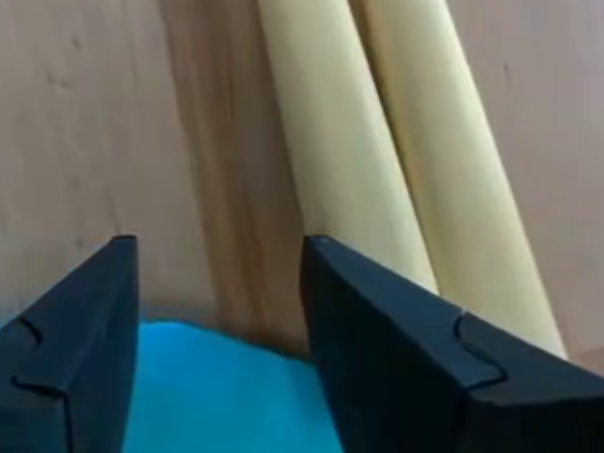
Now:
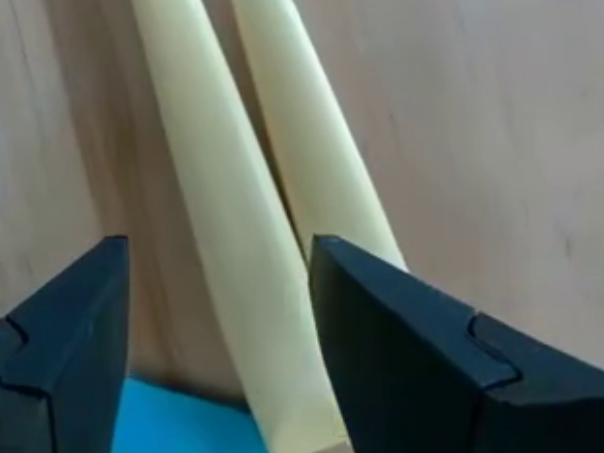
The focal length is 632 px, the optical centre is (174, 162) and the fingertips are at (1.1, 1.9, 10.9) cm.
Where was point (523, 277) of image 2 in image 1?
out of view
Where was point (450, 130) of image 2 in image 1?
[568, 84]
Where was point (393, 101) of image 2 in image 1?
[513, 48]
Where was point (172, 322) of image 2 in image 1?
[264, 275]
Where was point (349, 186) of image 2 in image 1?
[467, 142]
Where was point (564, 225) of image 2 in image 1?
out of view
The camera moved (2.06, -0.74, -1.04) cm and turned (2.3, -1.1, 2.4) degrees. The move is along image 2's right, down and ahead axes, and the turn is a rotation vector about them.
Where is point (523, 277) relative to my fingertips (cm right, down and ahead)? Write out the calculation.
In image 1: out of view, so can't triangulate
Depth by eye ~ 13.1 cm
Right of the camera = (x - centre x) * depth / focal length = (523 - 174) * 13.1 / 632 = 7.2 cm
Down from the camera = (y - centre y) * depth / focal length = (277 - 162) * 13.1 / 632 = 2.4 cm
From the fingertips = (right, down, depth) - fingertips = (7.2, 2.4, 13.1) - (1.1, 1.9, 10.9) = (6.1, 0.5, 2.2) cm
Between the fingers? no
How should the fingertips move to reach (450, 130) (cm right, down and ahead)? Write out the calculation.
In image 1: (568, 84)
Lens distortion: small
Without the rotation = (568, 84) rotated by (-2.3, 1.1, -2.4) degrees = (580, 92)
Shift in x = 580 - 450 = 130 px
Pixels from centre = 580 - 174 = 406 px
Depth = (focal length * move right - pixels from centre * move ahead) / shift = (632 * 2.06 - 406 * (-1.04)) / 130 = (1301.92 - (-422.24)) / 130 = 1724.16 / 130 = 13.3 cm
Right of the camera = (x - centre x) * depth / focal length = (450 - 174) * 13.3 / 632 = 5.8 cm
Down from the camera = (y - centre y) * depth / focal length = (130 - 162) * 13.3 / 632 = -0.7 cm
From the fingertips = (right, down, depth) - fingertips = (5.8, -0.7, 13.3) - (1.1, 1.9, 10.9) = (4.7, -2.6, 2.4) cm
Between the fingers? no
